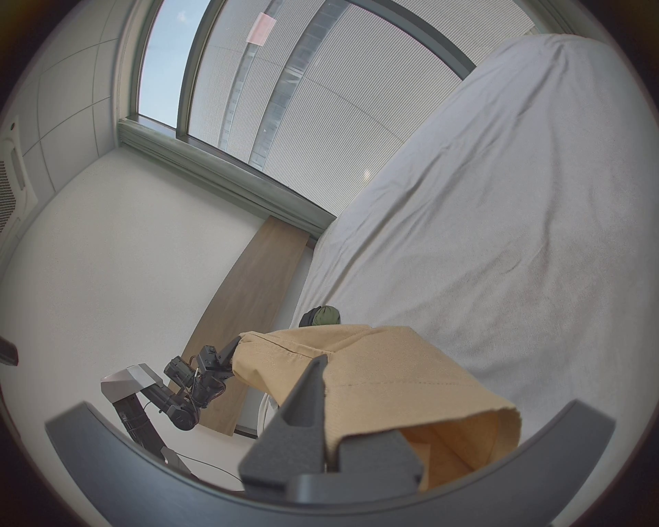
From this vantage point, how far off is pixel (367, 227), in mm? Approximately 727 mm.
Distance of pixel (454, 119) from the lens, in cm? Pixel (454, 119) sits about 45.1 cm away.
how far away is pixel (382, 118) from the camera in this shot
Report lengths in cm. Around 87.8 cm.
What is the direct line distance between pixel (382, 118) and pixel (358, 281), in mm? My estimate is 1023 mm.
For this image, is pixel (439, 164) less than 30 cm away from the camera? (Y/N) N.
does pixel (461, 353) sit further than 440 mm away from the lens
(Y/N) N.
